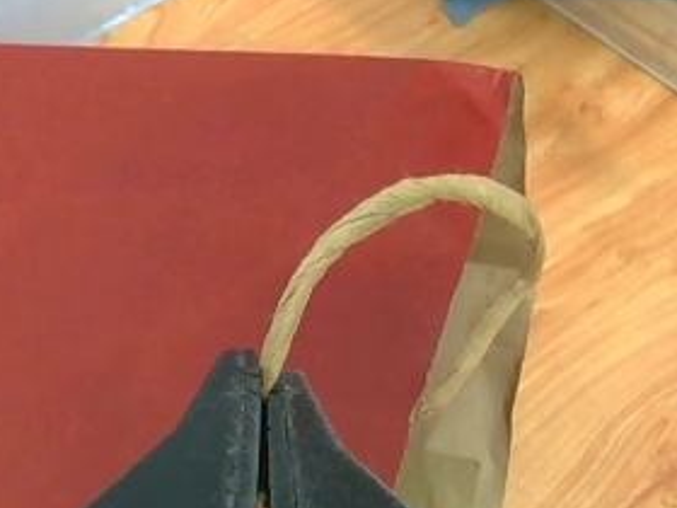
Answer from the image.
- The surface at [56, 381] is how far from the camera?
- 26.2 cm.
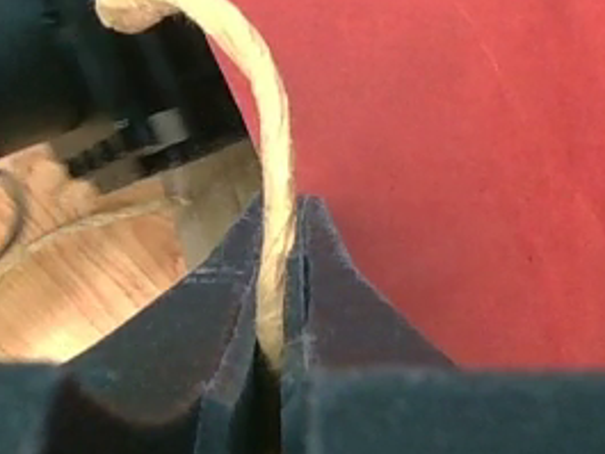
- The surface at [546, 192] is how far from the camera?
- 20.7 cm.
